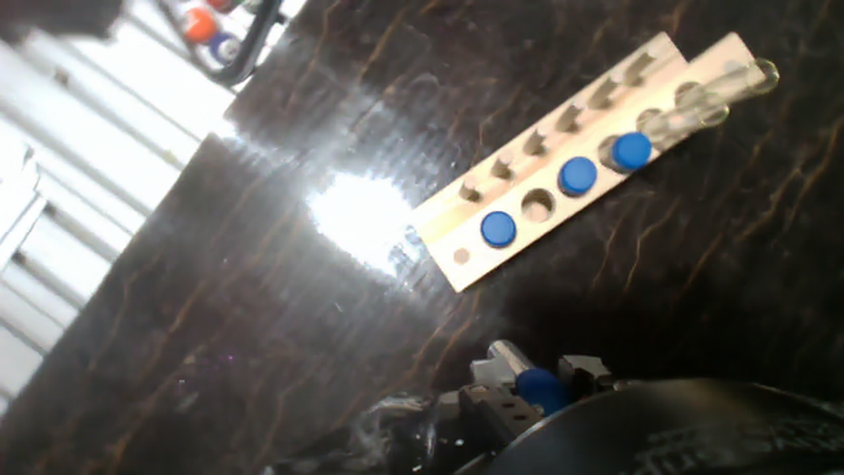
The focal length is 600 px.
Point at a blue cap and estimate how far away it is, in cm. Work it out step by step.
Pixel: (496, 224)
Endpoints: (498, 211), (498, 247)
Apparent size = 247 - 211 = 36 px
Actual size ≈ 2.1 cm
Depth = focal length · actual size / apparent size = 600 · 2.1 / 36 = 35.0 cm
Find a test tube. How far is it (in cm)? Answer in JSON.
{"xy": [752, 79], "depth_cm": 29.1}
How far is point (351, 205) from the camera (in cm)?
45.8
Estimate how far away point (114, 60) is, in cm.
46.0
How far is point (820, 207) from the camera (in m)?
0.456
